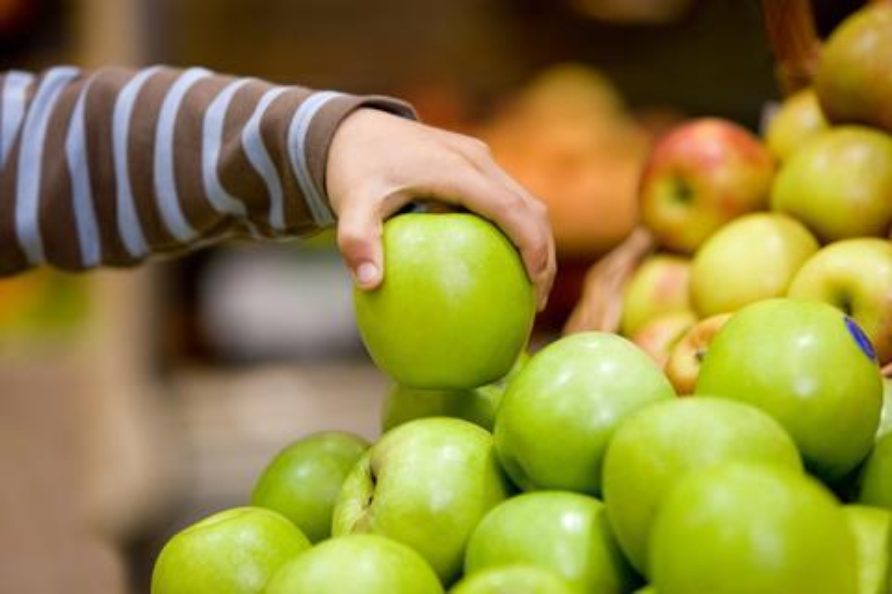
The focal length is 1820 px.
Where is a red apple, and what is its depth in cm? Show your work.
Location: (703, 180)
Edge pixels: (649, 227), (755, 136)
Apparent span = √((755 − 649)² + (227 − 136)²) = 140 px
True span ≈ 8.0 cm
Distance from the camera = focal length × true span / apparent span = 1820 × 8.0 / 140 = 104.0 cm
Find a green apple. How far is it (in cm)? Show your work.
Location: (681, 455)
Edge pixels: (604, 502), (764, 413)
Apparent span = √((764 − 604)² + (502 − 413)²) = 183 px
True span ≈ 6.5 cm
Distance from the camera = focal length × true span / apparent span = 1820 × 6.5 / 183 = 64.6 cm
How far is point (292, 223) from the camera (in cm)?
91.1
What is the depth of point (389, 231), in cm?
75.1
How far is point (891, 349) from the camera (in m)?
0.84
